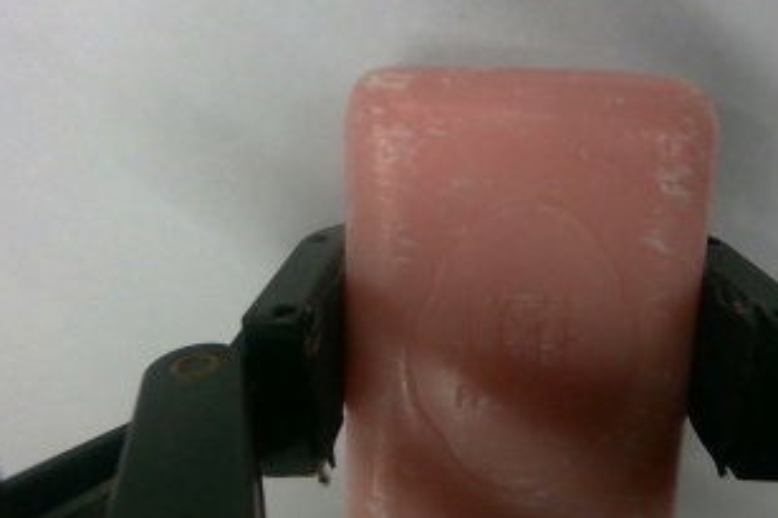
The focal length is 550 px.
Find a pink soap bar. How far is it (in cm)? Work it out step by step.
Position in the image: (531, 170)
Opposite edges: (349, 305), (695, 305)
Size in pixels = 695 − 349 = 346 px
Physical size ≈ 4.5 cm
Depth = focal length × physical size / size in pixels = 550 × 4.5 / 346 = 7.2 cm
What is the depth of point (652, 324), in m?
0.069
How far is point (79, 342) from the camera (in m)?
0.114
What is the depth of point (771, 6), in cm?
10.1
